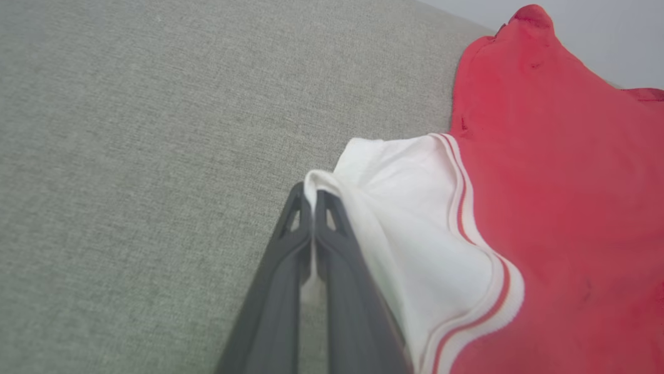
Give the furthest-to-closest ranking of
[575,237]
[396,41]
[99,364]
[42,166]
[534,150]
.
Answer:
[396,41], [534,150], [575,237], [42,166], [99,364]

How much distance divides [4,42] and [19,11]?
0.119ft

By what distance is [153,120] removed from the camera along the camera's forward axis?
16.0 cm

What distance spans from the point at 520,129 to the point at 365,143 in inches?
5.77

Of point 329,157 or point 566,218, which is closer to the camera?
point 329,157

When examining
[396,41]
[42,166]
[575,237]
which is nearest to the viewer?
[42,166]

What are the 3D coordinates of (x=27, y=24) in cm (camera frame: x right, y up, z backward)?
(-19.4, 10.3, -17.3)

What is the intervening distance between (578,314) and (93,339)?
23.3 centimetres

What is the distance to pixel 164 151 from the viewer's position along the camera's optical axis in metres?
0.153

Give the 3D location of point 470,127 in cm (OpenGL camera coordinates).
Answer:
(10.1, 4.4, -22.4)

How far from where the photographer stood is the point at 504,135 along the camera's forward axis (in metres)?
0.237

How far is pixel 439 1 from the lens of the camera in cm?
53.2

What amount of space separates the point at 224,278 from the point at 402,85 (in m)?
0.186

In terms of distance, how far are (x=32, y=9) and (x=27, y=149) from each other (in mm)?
124

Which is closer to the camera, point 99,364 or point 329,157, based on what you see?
point 99,364

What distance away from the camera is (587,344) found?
163mm

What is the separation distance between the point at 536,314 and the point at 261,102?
192 mm

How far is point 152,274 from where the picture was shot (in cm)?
12.8

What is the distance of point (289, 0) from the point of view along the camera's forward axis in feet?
0.870

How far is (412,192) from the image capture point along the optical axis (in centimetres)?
17.5

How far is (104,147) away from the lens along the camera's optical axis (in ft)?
0.480

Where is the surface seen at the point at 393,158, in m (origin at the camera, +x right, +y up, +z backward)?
(0.037, 0.018, -0.186)

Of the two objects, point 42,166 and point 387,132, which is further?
point 387,132
